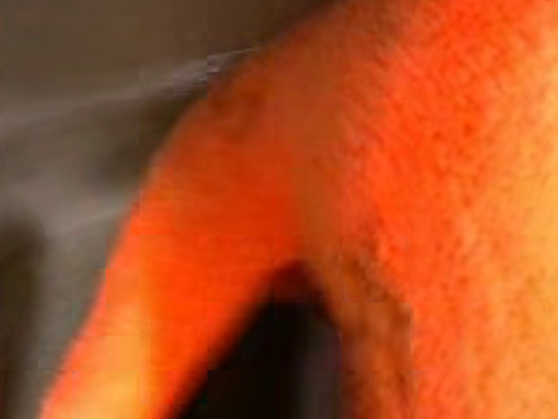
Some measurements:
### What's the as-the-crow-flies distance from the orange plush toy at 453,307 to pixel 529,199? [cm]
1.2

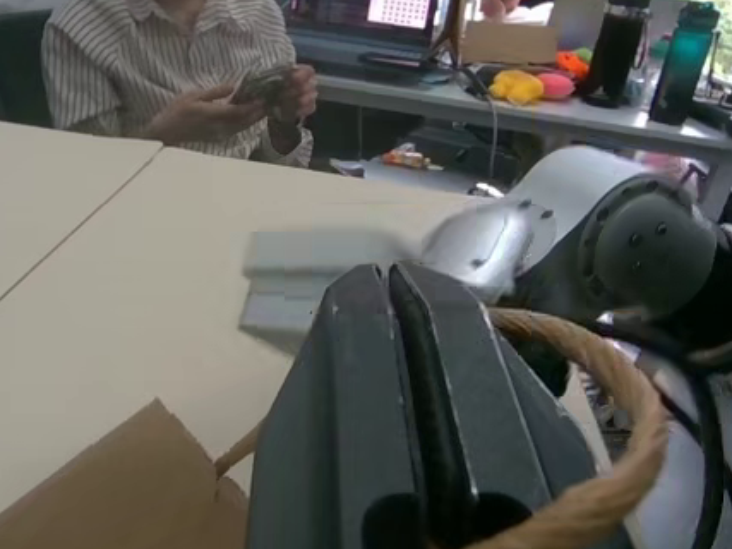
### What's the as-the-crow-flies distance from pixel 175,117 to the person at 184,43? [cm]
17.3

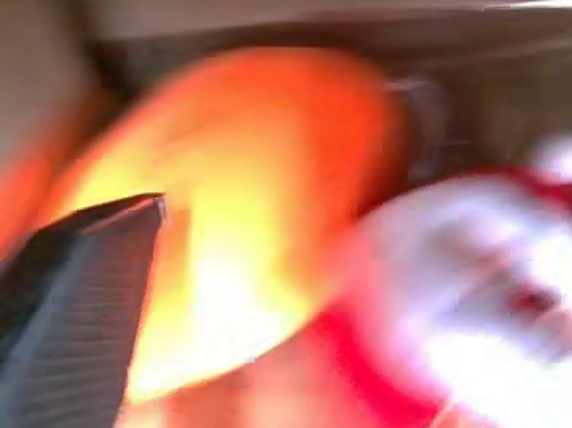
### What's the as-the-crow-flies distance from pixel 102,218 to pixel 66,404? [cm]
2.4

